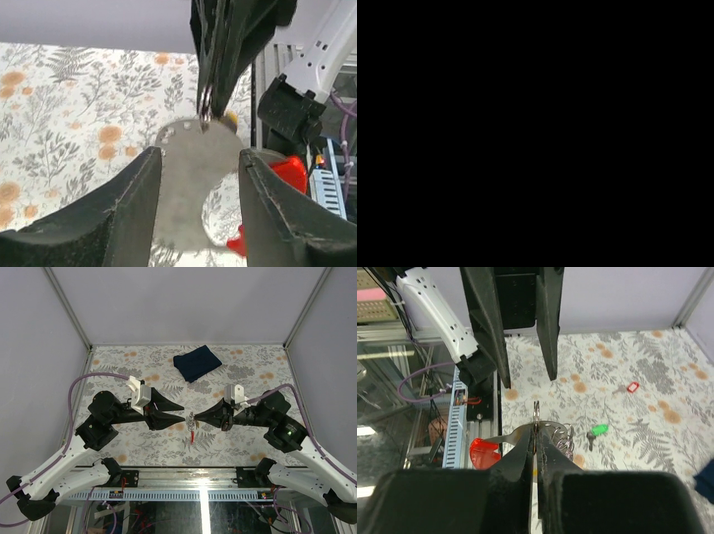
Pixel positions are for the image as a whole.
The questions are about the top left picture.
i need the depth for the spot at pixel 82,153 About 64.6 cm.
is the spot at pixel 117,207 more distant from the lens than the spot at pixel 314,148 No.
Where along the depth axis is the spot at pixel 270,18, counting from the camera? The depth is 21.3 cm.
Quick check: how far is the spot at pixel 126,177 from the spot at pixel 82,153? About 55.3 cm, straight-line.
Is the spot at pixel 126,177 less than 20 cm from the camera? Yes.
